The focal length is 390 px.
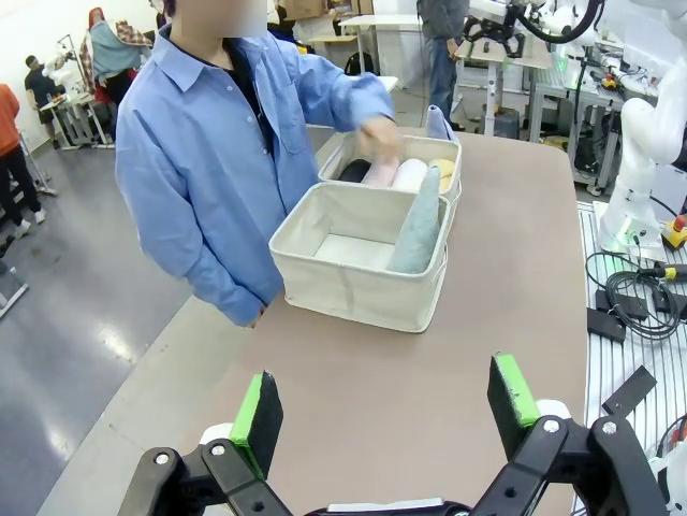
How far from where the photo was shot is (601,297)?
80.5cm

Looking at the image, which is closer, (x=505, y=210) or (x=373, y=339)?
(x=373, y=339)

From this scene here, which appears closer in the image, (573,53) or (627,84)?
(627,84)

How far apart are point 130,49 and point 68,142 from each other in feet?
7.287

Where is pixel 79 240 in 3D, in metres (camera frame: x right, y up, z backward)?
(-2.114, 0.176, -2.642)

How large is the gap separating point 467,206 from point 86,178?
402.3 centimetres

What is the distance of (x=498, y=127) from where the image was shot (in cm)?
268.0

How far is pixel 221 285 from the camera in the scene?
2.413 feet

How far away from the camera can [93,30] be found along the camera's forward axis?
99.55 inches

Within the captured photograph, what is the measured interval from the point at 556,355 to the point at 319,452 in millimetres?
422

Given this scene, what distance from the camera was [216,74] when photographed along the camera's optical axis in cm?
57.1

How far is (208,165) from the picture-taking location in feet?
2.021

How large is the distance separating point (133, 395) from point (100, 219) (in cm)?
187.6

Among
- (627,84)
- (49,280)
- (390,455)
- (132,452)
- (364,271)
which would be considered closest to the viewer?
(390,455)

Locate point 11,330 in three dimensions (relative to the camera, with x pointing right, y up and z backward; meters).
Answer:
(-2.345, -0.485, -2.006)

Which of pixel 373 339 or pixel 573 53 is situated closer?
pixel 373 339

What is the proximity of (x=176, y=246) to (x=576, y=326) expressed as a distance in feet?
2.420

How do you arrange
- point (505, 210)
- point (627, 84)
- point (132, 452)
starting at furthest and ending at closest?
point (627, 84) → point (132, 452) → point (505, 210)

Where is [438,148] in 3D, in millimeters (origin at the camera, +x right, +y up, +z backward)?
(228, 267, -874)

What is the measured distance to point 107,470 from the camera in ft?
4.295

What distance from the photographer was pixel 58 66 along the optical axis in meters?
3.354

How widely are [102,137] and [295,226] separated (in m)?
4.350

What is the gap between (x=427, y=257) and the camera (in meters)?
0.671
